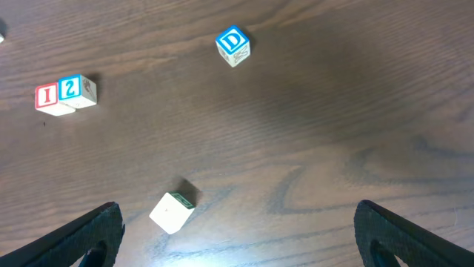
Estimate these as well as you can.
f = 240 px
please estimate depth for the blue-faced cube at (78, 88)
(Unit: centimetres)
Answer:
28.6 centimetres.
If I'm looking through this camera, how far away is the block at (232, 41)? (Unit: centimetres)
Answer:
27.9 centimetres.
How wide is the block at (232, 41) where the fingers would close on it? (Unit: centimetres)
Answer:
3.5 centimetres.
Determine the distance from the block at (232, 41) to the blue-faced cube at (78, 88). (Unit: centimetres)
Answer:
19.3 centimetres.
